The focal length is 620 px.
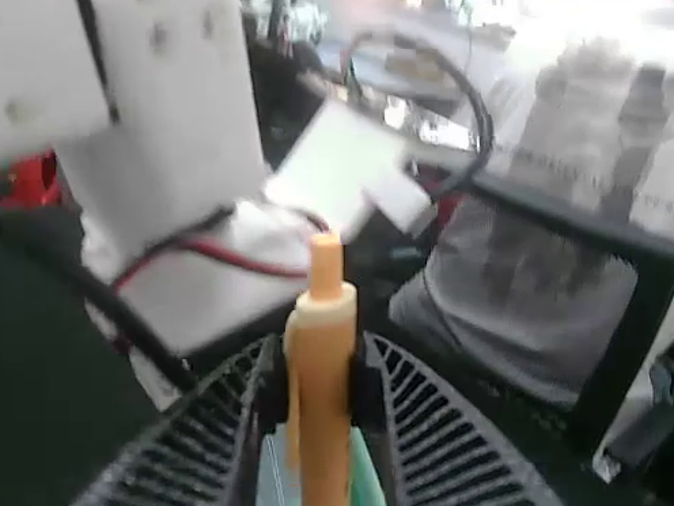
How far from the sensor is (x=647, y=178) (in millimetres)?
577

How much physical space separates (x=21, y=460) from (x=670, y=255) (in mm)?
517

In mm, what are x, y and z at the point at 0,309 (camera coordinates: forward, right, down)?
(478, -253, 43)

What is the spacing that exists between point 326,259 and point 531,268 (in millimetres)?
566

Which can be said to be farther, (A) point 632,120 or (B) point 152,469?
(A) point 632,120

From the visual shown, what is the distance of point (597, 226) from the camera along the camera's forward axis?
55.6 centimetres

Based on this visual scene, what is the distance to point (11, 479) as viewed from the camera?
35.2 centimetres

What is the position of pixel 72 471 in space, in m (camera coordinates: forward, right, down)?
(0.365, -0.153, 0.127)

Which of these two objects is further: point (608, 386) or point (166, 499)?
point (608, 386)

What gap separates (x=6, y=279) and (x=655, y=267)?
0.550m

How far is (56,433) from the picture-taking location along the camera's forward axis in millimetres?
387

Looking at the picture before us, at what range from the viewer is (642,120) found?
0.581 m

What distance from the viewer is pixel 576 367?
2.123 ft

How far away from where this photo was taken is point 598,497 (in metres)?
0.452

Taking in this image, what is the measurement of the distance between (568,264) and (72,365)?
460 millimetres

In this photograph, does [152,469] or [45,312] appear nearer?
[152,469]

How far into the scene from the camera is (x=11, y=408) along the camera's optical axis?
1.298 feet
